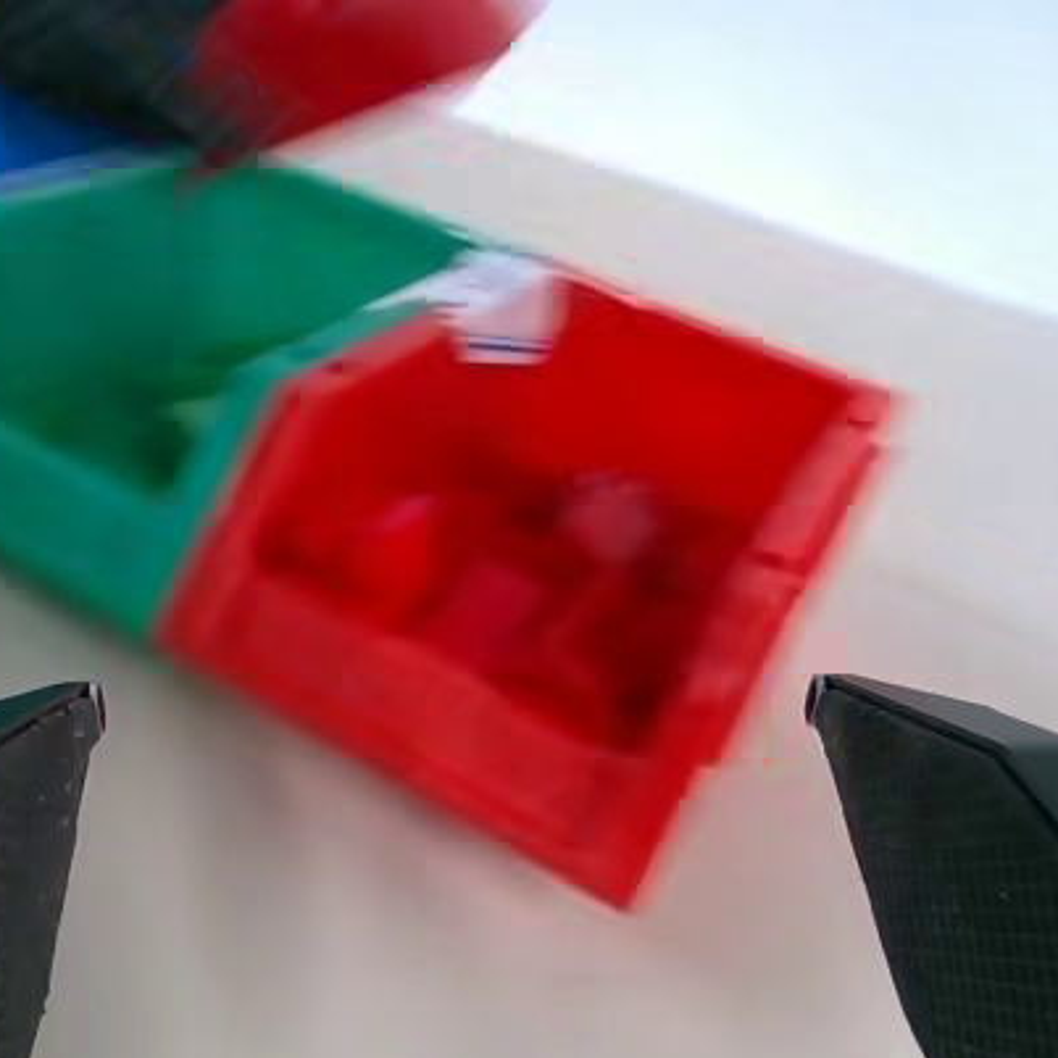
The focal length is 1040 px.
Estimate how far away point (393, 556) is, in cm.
24.6
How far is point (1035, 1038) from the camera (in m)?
0.069
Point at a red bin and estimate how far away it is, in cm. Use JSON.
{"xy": [517, 580], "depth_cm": 25.9}
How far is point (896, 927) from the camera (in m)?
0.087
